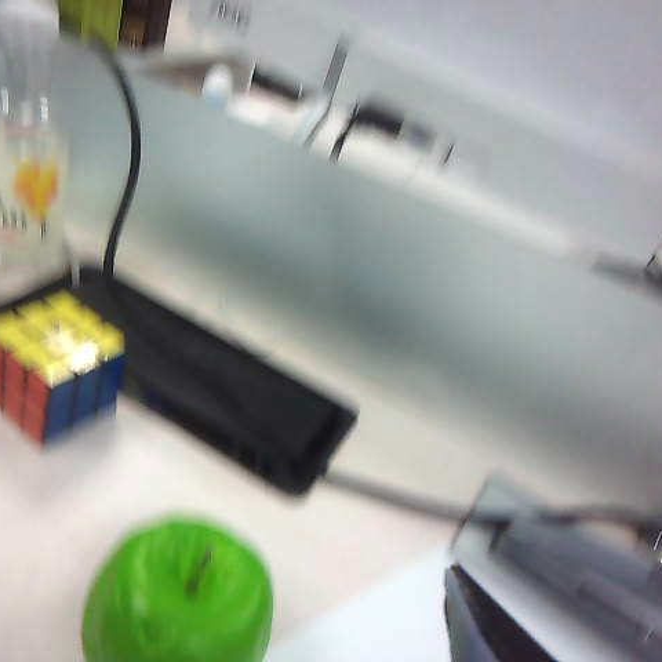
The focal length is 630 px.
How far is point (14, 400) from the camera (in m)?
0.36
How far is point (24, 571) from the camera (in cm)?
30.7
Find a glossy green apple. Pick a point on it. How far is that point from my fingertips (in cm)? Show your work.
Where the fingertips would meet: pixel (199, 573), depth ~ 9.6 cm
Glossy green apple: pixel (179, 590), depth ~ 24.8 cm
Ahead = object depth - fingertip depth = 24.8 - 9.6 = 15.2 cm
Right of the fingertips ~ -2.2 cm
Down from the fingertips ~ 6.6 cm
Distance = sqrt(ahead**2 + right**2 + down**2) = sqrt(15.2**2 + (-2.2)**2 + 6.6**2) = 16.7 cm
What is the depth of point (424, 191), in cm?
42.5
